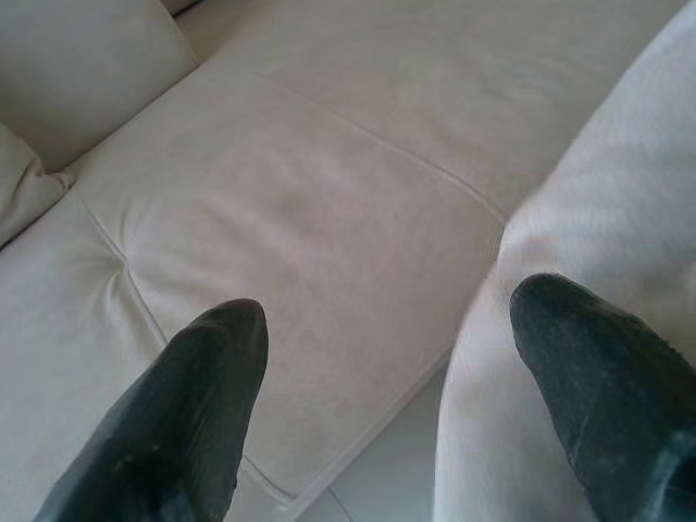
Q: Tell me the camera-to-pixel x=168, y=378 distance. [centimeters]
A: 6.5 cm
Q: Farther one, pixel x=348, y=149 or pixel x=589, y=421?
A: pixel x=348, y=149
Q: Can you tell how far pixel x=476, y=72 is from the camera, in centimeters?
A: 44.8 cm
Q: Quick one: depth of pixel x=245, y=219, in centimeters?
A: 43.4 cm
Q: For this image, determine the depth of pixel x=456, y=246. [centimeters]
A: 35.7 cm
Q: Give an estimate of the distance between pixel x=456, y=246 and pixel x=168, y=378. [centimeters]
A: 31.5 cm
